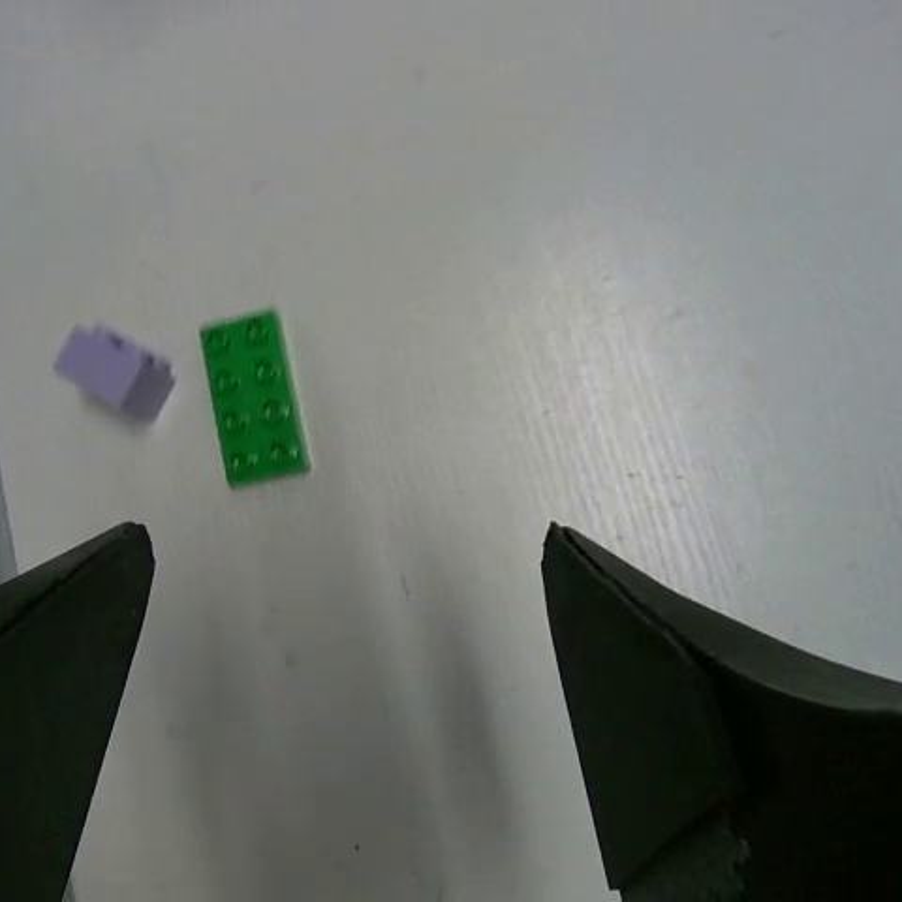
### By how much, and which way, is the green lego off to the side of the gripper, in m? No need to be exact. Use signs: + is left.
+0.04

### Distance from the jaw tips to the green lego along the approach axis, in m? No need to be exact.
0.11

